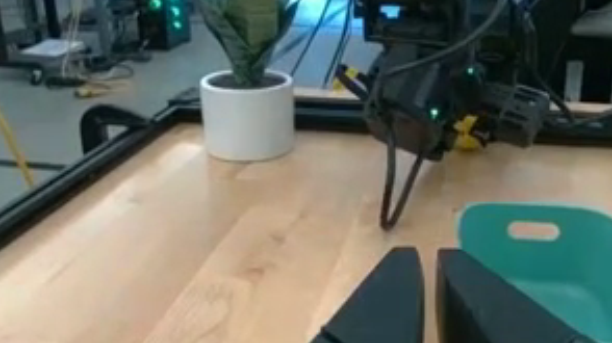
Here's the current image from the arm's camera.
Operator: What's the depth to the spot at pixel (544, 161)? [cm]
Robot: ~66.8cm
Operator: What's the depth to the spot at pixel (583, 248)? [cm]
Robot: ~43.0cm
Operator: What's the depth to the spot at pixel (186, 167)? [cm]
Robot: ~67.3cm
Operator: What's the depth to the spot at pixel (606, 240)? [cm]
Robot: ~41.1cm
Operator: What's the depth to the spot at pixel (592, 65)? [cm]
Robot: ~105.0cm
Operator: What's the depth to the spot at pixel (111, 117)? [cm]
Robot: ~75.0cm
